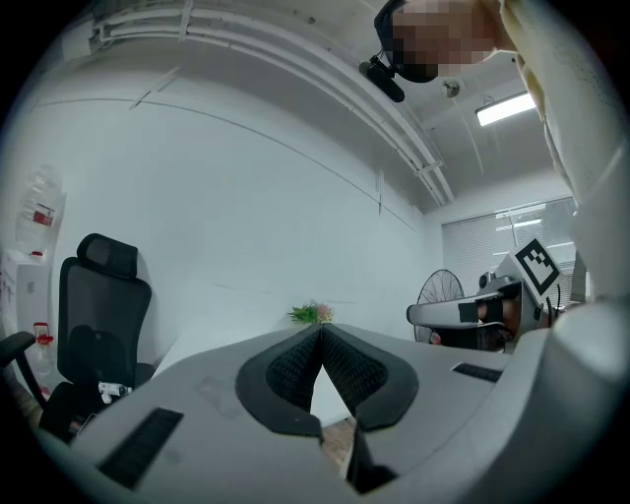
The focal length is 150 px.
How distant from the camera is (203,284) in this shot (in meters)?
0.640

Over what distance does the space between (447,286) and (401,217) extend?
42.54 inches

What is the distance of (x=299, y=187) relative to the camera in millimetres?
1025

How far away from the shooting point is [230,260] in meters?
0.734

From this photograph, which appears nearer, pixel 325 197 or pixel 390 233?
pixel 325 197

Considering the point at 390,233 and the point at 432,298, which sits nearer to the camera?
the point at 432,298

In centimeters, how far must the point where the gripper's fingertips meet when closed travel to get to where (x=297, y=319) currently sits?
77.9

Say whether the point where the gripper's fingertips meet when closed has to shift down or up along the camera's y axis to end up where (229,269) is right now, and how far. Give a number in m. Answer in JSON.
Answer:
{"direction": "down", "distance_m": 0.043}

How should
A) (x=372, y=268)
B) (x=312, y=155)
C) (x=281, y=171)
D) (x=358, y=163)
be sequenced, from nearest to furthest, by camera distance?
(x=281, y=171), (x=312, y=155), (x=372, y=268), (x=358, y=163)

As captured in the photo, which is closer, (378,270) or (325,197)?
(325,197)

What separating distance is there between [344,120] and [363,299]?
2071 millimetres

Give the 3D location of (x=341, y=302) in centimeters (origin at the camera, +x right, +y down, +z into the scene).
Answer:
(18.4, 39.5, 109.4)

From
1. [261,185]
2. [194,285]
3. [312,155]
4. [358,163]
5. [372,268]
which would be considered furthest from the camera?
[358,163]

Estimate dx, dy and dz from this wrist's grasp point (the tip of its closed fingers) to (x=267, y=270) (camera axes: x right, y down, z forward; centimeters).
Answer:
(-29.7, 5.8, 72.7)

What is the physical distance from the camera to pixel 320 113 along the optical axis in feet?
4.171

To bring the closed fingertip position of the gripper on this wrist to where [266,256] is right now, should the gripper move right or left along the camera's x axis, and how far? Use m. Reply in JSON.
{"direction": "left", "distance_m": 0.305}

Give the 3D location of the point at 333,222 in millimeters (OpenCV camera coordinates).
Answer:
(127, -222, 1149)

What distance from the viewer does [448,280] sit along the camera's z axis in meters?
1.069

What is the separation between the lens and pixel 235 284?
2.398ft

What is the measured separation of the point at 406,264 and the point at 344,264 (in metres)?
1.093

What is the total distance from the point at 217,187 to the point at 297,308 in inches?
33.49

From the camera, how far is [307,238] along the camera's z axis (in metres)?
1.010

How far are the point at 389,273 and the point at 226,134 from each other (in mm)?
1869

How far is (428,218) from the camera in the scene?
226.1cm

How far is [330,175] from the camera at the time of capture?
120.3cm

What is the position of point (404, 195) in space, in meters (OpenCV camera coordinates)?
(1.326, -0.852, 2.001)

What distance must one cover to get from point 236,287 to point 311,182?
898 mm
